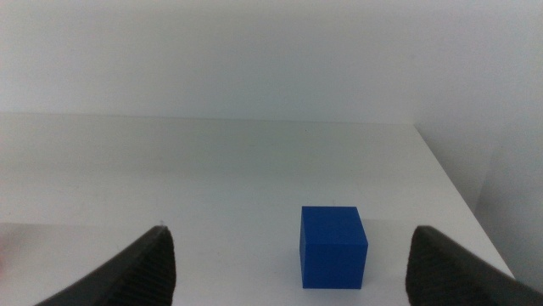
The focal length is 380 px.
Quick one: lateral offset from the jaws to the blue cube at (x=333, y=246)? No need to be exact. Don't use digits.
Answer:
Right: four centimetres
Going 20 centimetres along the direction the fingers point: short of the blue cube at (x=333, y=246) still? (Y/N)
Answer:
N
